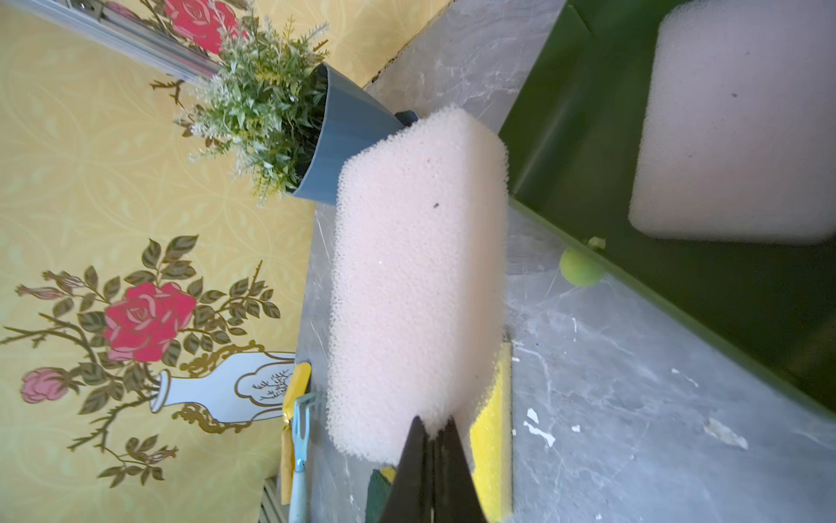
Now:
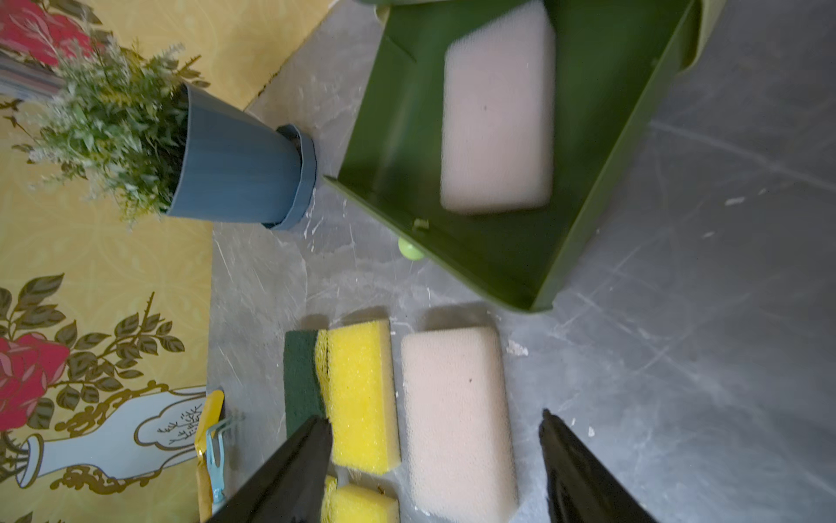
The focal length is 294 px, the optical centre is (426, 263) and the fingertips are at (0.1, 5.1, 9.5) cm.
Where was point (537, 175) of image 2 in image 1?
[815, 201]
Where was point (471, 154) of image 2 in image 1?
[694, 159]
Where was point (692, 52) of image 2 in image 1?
out of view
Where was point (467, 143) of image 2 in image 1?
[688, 144]
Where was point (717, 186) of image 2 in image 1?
out of view
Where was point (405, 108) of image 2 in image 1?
[566, 96]
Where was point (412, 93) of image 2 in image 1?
[582, 77]
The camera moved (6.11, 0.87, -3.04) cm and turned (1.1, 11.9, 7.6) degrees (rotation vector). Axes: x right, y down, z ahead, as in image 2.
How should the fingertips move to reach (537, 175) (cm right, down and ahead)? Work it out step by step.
Same point in image 1: (815, 201)
Lens distortion: small
With the camera's turn undone = (815, 201) rotated by (-1.1, -11.9, -7.6) degrees = (673, 182)
Parallax in x = 673 - 537 = 136 px
Pixels from centre = 673 - 426 = 247 px
Depth = (focal length × move right - pixels from centre × move ahead) / parallax = (294 × 6.11 - 247 × (-3.04)) / 136 = (1796.34 - (-750.88)) / 136 = 2547.22 / 136 = 18.7 cm
Right of the camera ≈ 7.0 cm
Down from the camera ≈ -5.2 cm
From the fingertips = (right, down, depth) - fingertips = (7.0, -5.2, 18.7) - (0.1, 5.1, 9.5) = (6.9, -10.3, 9.2) cm
Is that point where the fingertips would close? no
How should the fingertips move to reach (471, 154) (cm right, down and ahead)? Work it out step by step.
Same point in image 1: (694, 159)
Lens distortion: small
With the camera's turn undone = (694, 159) rotated by (-1.1, -11.9, -7.6) degrees = (585, 153)
Parallax in x = 585 - 471 = 114 px
Pixels from centre = 585 - 426 = 159 px
Depth = (focal length × move right - pixels from centre × move ahead) / parallax = (294 × 6.11 - 159 × (-3.04)) / 114 = (1796.34 - (-483.36)) / 114 = 2279.7 / 114 = 20.0 cm
Right of the camera ≈ 3.1 cm
Down from the camera ≈ -6.9 cm
From the fingertips = (right, down, depth) - fingertips = (3.1, -6.9, 20.0) - (0.1, 5.1, 9.5) = (3.0, -12.0, 10.5) cm
Is that point where the fingertips would close? no
